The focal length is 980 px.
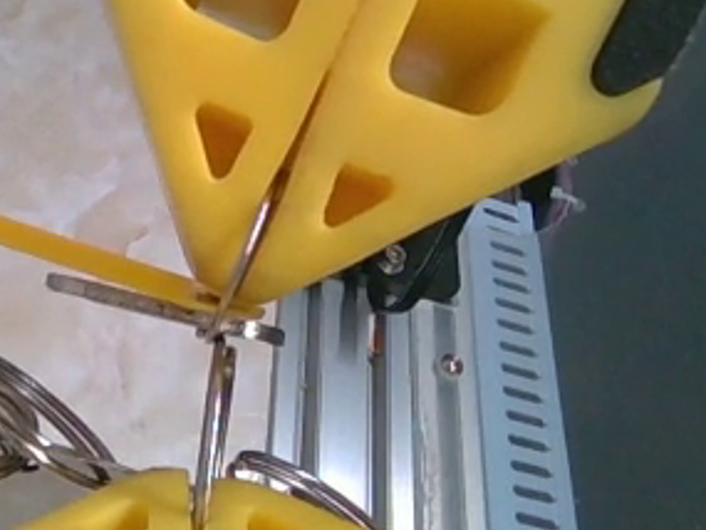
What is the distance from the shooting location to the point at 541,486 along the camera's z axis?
41.1 centimetres

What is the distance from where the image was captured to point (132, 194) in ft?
1.311

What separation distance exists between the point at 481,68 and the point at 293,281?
0.085 feet

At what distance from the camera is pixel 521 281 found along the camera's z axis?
469mm

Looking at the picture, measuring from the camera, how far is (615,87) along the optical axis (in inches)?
3.26

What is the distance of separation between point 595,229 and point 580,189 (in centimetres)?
2.4

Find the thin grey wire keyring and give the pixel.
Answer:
(211, 399)

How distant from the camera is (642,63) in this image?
0.082 metres

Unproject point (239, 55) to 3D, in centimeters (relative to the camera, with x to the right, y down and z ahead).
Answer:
(-0.9, -1.7, 7.9)

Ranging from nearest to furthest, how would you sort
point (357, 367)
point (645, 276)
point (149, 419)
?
point (149, 419) → point (357, 367) → point (645, 276)

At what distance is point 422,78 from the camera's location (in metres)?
0.096

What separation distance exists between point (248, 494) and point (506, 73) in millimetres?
43

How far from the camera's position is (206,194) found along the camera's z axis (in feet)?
0.273

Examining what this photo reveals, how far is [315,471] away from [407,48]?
29.7 centimetres

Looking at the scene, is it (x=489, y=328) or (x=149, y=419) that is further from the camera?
(x=489, y=328)

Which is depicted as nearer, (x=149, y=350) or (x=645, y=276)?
(x=149, y=350)

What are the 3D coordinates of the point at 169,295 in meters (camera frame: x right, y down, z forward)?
(-0.017, 0.003, 0.089)

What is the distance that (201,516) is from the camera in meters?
0.083
